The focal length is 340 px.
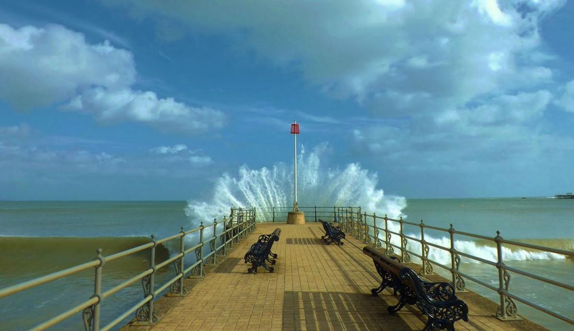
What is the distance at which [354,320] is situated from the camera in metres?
4.48

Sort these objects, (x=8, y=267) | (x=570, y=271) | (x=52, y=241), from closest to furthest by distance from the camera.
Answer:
(x=570, y=271) → (x=8, y=267) → (x=52, y=241)

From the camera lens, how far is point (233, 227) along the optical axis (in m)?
9.91

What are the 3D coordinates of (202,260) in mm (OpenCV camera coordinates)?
(-1723, 1922, 6906)

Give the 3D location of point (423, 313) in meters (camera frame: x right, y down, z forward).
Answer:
(1.54, 1.66, 3.84)

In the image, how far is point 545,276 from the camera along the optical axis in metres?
13.5

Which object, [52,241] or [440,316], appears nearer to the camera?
[440,316]

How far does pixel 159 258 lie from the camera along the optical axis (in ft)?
64.7

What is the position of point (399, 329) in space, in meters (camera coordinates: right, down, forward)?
(1.36, 1.99, 4.13)

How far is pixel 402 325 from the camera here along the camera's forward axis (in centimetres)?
427

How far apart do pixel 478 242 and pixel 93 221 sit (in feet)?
174

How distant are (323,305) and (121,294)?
25.9 ft

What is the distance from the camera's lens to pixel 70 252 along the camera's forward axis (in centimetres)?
2344

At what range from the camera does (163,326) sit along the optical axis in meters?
4.30

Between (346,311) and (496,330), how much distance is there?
1837mm

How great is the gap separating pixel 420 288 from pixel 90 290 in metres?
11.4

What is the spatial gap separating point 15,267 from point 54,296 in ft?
33.7

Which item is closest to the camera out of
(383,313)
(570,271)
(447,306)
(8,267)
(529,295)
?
(447,306)

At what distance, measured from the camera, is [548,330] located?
13.2ft

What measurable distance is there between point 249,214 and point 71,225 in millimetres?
39788

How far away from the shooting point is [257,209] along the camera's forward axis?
3281cm

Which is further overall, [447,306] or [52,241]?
[52,241]

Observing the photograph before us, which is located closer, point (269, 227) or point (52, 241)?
point (269, 227)
